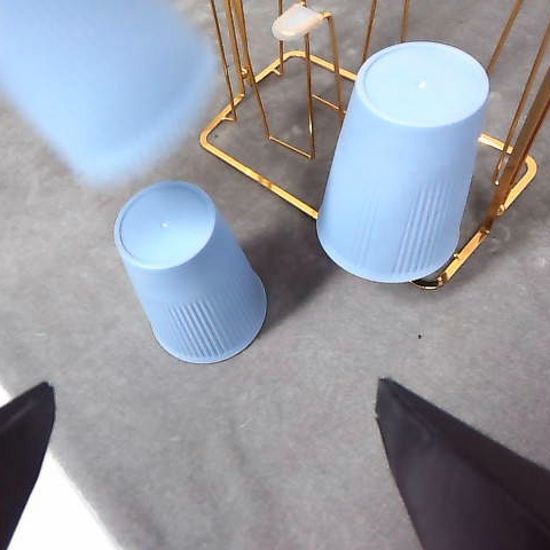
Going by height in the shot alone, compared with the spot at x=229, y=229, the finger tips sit lower.
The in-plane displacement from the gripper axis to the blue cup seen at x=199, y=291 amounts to 0.009 m to the left and 0.038 m down.
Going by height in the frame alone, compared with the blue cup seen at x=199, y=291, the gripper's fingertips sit lower.
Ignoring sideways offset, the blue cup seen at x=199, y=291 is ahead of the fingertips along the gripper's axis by 0.153 m.
